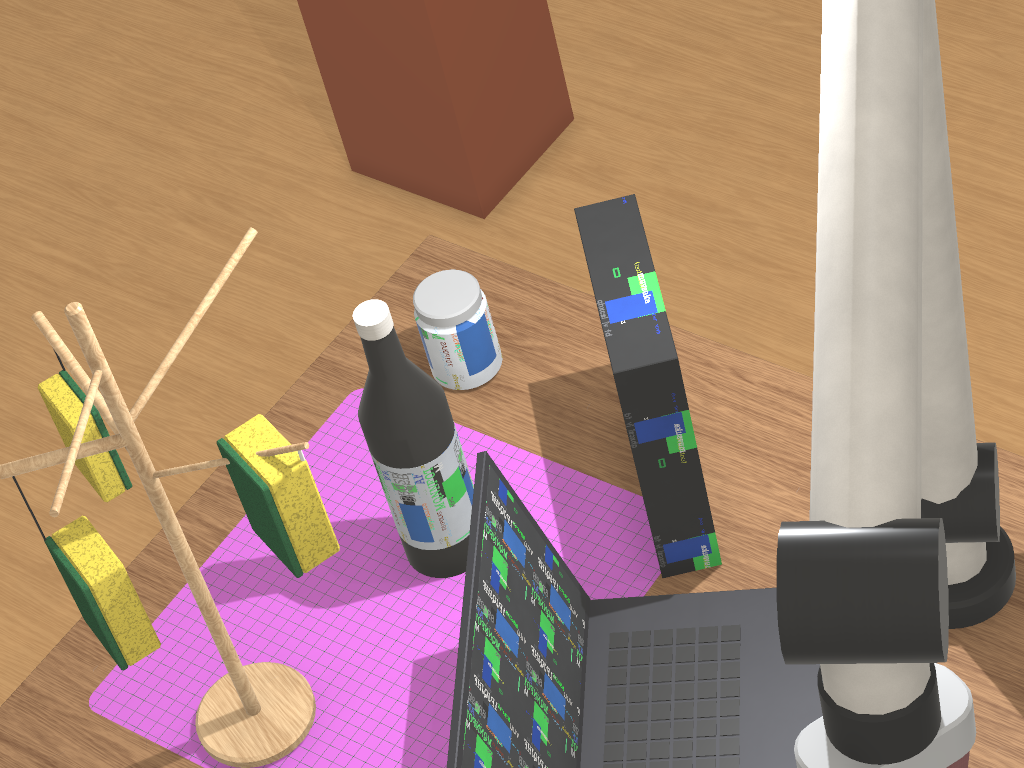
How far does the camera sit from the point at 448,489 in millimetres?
2241

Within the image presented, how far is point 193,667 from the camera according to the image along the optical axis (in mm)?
2302

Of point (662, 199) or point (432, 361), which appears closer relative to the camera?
point (432, 361)

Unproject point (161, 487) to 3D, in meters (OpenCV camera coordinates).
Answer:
(-0.270, 0.080, 2.025)

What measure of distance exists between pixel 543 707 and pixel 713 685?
0.158 m

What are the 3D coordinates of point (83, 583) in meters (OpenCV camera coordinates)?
(-0.325, 0.152, 1.993)

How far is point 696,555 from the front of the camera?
2253mm

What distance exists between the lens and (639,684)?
2.183 metres

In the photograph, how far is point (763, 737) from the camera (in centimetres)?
212.4

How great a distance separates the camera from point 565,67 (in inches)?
160.07

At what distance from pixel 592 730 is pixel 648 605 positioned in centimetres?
13.3

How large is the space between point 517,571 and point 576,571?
0.185 meters

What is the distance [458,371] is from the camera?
2439 millimetres

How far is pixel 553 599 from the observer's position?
2.173m

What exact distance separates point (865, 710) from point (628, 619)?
74.8 cm

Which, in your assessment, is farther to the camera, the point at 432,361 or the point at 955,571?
the point at 432,361
